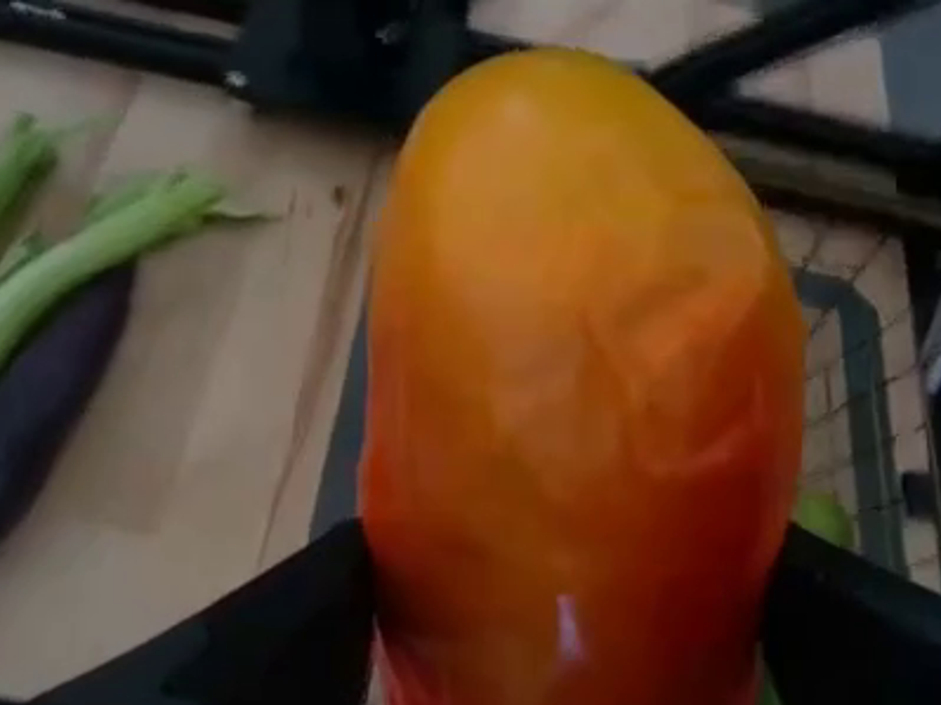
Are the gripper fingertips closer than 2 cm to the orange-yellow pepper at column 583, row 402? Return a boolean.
false
